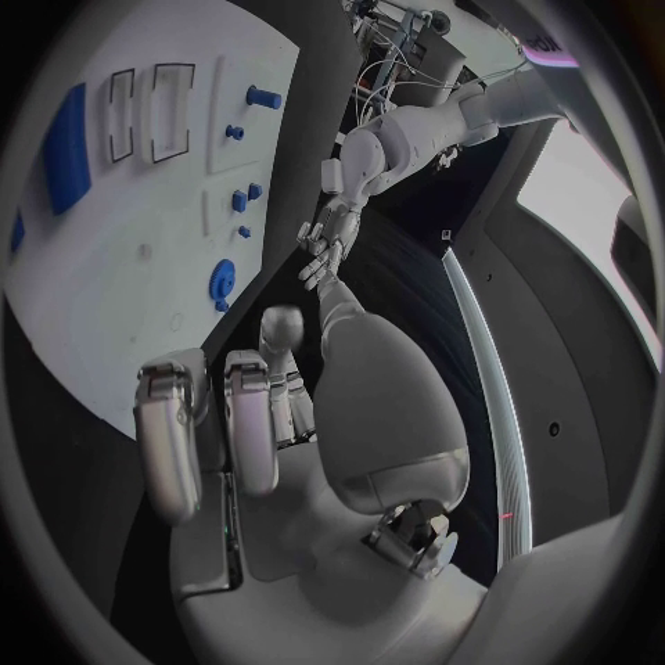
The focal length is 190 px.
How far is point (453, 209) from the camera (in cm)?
225.7
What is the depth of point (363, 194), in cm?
32.5
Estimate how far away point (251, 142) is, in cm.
20.5
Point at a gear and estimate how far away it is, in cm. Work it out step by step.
Pixel: (220, 284)
Opposite edges: (222, 261), (222, 312)
Span in the image = 312 − 261 = 51 px
Physical span ≈ 7.9 cm
Distance from the camera = focal length × physical span ÷ span in the image = 190 × 7.9 ÷ 51 = 29.4 cm
